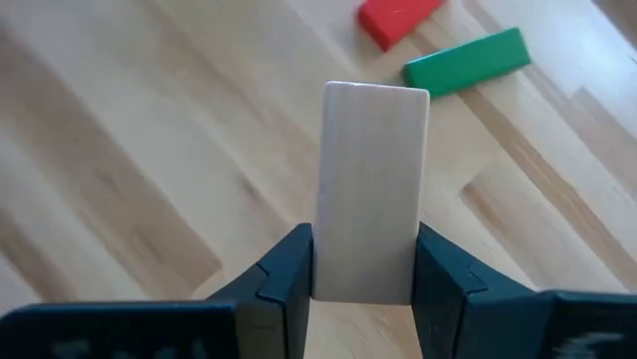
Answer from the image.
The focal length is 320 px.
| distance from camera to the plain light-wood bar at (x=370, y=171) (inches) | 4 |
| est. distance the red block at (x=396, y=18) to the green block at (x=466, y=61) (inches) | 2 |
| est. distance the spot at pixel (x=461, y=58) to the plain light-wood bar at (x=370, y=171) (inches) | 6 |
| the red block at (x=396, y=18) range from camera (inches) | 8 |
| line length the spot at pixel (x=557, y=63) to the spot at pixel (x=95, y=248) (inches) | 12 |
